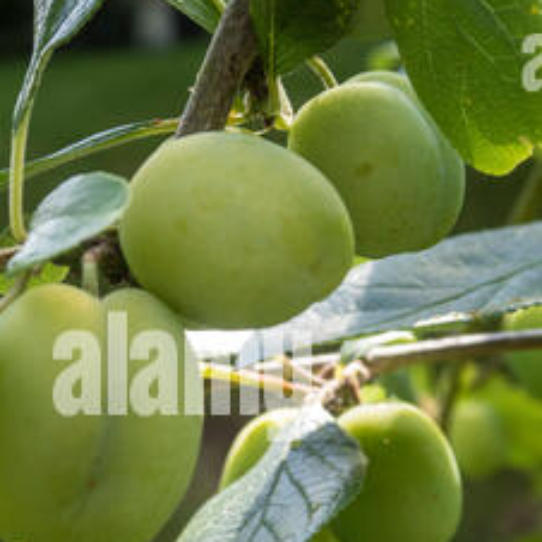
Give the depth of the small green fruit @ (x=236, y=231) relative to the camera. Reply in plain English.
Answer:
That's 34.7 centimetres.
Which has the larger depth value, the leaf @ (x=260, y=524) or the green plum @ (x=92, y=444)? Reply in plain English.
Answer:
It would be the leaf.
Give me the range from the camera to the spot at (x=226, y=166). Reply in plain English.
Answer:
Roughly 34.8 centimetres.
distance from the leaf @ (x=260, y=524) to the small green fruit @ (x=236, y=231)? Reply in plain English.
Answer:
Approximately 6.7 centimetres.
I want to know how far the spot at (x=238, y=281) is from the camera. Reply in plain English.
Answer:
Its depth is about 34.9 centimetres.
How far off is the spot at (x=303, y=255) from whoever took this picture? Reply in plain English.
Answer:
35.4 centimetres or so.
